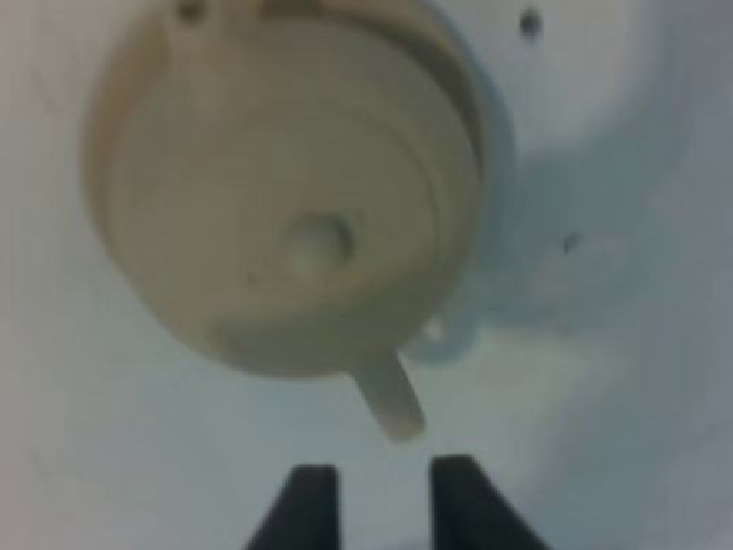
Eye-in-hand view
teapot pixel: [289, 205]
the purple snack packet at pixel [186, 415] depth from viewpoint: No purple snack packet in this image
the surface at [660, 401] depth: 30 centimetres
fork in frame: 0
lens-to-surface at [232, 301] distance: 19 centimetres
